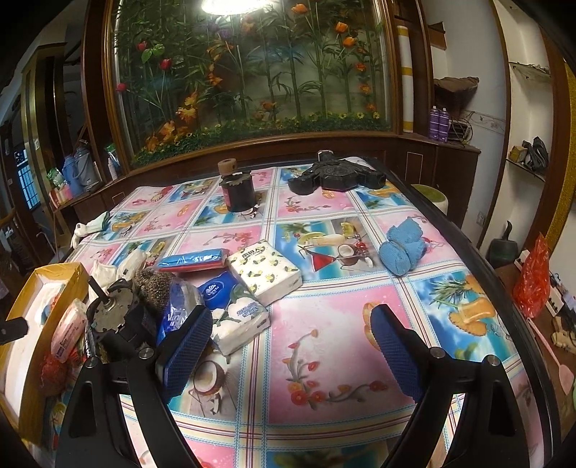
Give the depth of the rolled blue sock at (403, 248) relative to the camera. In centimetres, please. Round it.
Roughly 20 cm.
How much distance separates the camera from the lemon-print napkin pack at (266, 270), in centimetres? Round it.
It's 21 cm away.
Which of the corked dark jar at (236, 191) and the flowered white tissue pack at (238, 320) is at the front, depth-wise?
Closer: the flowered white tissue pack
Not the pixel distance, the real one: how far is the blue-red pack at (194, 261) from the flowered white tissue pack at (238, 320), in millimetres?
Somewhere around 87 mm.
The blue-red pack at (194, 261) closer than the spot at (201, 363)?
No
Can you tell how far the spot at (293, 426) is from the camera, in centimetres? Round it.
It's roughly 12 cm from the lens.
